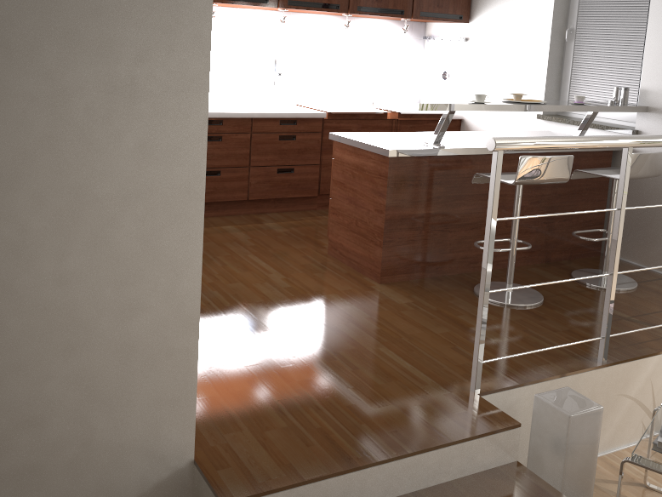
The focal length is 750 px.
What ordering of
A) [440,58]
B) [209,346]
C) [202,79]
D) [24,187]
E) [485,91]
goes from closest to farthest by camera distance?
[24,187] < [202,79] < [209,346] < [485,91] < [440,58]

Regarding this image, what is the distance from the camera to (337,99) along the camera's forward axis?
6561 millimetres

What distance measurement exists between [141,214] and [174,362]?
0.50 meters

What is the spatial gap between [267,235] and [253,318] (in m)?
1.55

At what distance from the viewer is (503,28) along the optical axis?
5.95 meters

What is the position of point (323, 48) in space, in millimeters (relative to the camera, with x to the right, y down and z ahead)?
(-62, -1744, 6350)

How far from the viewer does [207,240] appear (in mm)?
5010

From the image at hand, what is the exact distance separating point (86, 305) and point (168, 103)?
2.11 feet

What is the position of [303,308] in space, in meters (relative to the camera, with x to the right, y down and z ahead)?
(-0.14, 0.30, 3.93)

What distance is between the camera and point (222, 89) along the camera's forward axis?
583 cm

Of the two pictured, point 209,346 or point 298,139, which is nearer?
point 209,346

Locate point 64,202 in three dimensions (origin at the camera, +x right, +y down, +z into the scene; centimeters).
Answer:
(-76, -13, 210)

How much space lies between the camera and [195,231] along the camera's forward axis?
2.33 meters

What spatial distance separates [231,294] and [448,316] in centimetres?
116

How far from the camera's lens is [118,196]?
2177mm

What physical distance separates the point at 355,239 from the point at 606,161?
1.88 m

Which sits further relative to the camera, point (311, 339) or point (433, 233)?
point (433, 233)

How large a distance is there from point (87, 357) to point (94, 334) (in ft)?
0.23

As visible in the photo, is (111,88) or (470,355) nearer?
(111,88)

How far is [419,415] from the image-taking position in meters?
2.95

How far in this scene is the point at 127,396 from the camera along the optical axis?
2373mm

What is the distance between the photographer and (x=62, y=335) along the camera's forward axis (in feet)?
7.26

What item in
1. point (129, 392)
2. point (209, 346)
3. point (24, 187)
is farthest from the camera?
point (209, 346)
